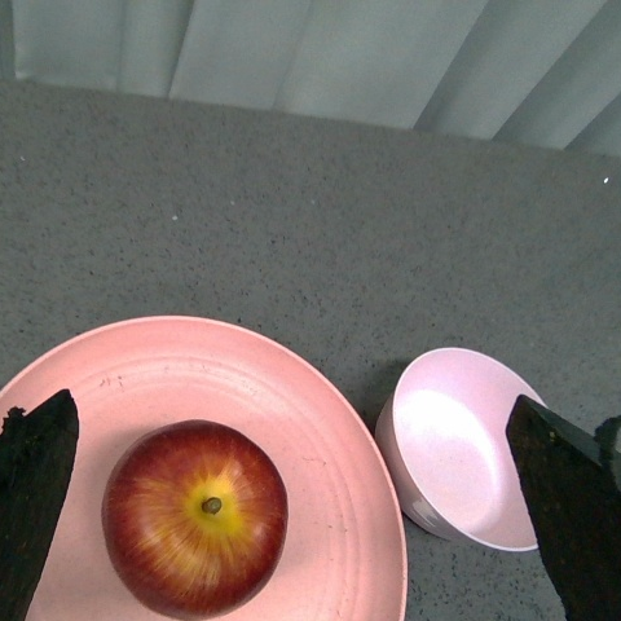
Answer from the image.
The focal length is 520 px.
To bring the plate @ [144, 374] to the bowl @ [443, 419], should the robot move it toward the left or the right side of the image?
right
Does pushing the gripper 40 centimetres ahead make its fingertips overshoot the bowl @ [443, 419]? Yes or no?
yes
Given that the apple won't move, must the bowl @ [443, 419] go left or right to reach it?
left
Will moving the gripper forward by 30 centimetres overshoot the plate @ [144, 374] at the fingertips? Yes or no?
yes
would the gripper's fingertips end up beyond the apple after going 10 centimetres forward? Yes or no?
yes
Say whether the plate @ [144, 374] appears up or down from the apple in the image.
up
